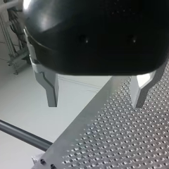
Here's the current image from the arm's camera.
Looking at this photo, is the spot at pixel [115, 124] or the spot at pixel [49, 115] farther from where the picture was taken?
=> The spot at pixel [49, 115].
Give me the range from the camera to the spot at pixel [103, 139]. Say it as you would aloud.
=> Fifty-four centimetres.
Which one is closer to the lens, the spot at pixel [44, 110] or the spot at pixel [112, 127], in this image?
=> The spot at pixel [112, 127].
How far are the spot at pixel [103, 139] and the spot at pixel [49, 115] from each other? Say it as you would aloud.
=> One hundred seventeen centimetres.
Let me know the depth of the spot at pixel [8, 158]. Say it as you would aloud.
=> One hundred thirty-nine centimetres.
